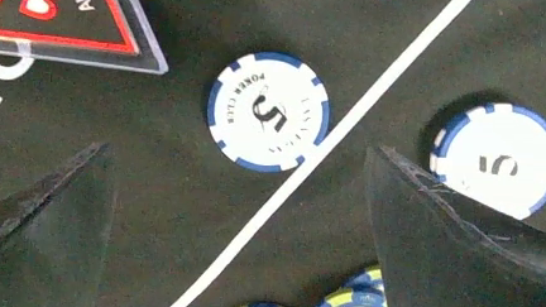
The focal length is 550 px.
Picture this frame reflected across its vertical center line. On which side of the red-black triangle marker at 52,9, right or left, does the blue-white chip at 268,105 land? left
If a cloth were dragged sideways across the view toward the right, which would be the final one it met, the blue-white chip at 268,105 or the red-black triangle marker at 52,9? the blue-white chip
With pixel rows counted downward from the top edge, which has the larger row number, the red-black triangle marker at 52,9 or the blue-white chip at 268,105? the blue-white chip
